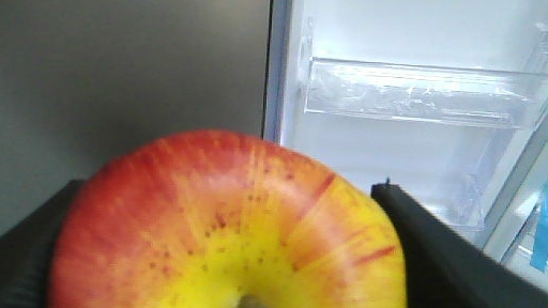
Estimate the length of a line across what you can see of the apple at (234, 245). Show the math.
Actual span ~ 6.2 cm
Opposite edges: (56, 245), (399, 245)
Apparent span = 399 - 56 = 343 px
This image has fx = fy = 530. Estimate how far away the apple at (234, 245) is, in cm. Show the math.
Distance = focal length * actual span / apparent span = 530 * 6.2 / 343 = 9.6 cm
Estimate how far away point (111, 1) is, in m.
2.09
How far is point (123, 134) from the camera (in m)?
1.56
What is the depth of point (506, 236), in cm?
93.0
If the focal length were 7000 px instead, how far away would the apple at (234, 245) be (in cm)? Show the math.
Distance = focal length * actual span / apparent span = 7000 * 6.2 / 343 = 126.5 cm
